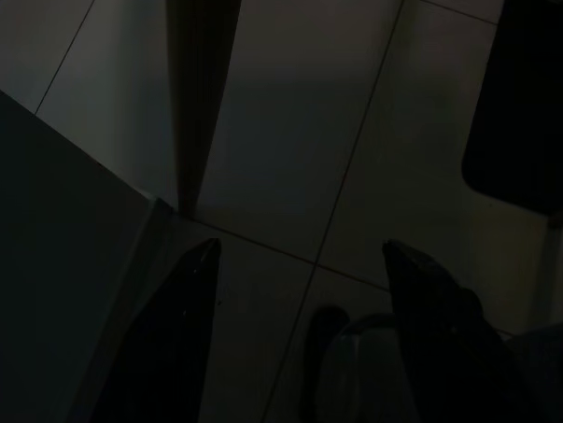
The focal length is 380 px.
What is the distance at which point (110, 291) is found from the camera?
511 mm

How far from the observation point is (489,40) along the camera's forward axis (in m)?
0.730

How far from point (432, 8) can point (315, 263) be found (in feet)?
1.839

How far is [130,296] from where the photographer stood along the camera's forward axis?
575mm

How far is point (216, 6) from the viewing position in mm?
208

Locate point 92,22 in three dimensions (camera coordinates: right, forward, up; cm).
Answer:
(-36.8, 71.4, 36.8)

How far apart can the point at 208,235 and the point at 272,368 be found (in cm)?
23.6

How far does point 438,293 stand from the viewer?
83 mm

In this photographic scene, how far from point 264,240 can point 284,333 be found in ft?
0.505

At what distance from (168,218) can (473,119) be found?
22.68 inches

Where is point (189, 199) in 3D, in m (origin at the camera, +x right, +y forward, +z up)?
(-0.132, 0.534, 0.017)

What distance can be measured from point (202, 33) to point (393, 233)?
1.637ft

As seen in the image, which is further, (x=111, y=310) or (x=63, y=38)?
(x=63, y=38)

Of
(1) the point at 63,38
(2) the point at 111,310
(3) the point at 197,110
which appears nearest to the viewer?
(3) the point at 197,110

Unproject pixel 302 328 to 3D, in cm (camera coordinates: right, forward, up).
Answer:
(3.3, 60.5, -18.8)

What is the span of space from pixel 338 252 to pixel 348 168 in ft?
0.486

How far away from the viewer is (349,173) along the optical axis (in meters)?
0.654

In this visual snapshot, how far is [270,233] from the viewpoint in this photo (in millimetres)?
628

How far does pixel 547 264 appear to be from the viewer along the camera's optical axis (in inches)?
25.06

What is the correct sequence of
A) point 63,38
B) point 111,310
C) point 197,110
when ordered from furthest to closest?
point 63,38
point 111,310
point 197,110

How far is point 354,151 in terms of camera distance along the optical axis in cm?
66.3

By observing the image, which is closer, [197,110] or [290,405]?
[197,110]
